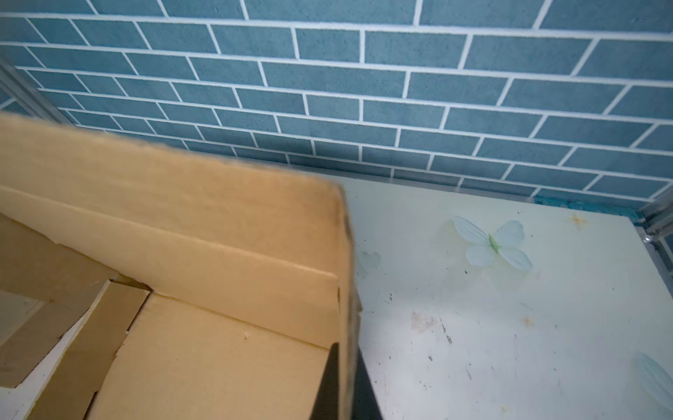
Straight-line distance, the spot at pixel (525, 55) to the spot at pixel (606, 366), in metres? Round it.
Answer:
Roughly 0.35 m.
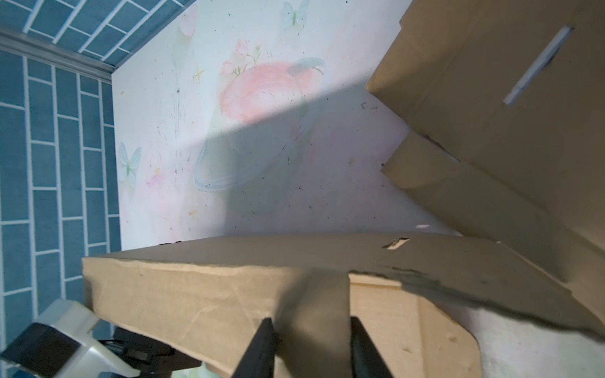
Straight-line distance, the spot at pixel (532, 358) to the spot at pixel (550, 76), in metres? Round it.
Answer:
Roughly 0.20 m.
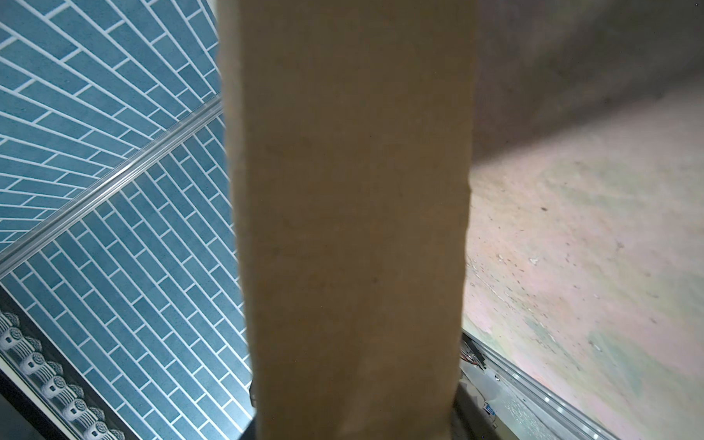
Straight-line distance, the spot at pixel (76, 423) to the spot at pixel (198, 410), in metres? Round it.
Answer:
Roughly 0.30 m.
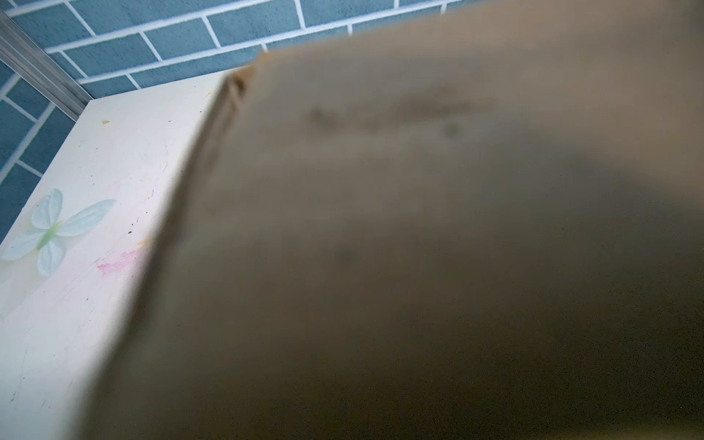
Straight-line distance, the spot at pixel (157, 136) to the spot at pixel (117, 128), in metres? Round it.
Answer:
Roughly 0.07 m.
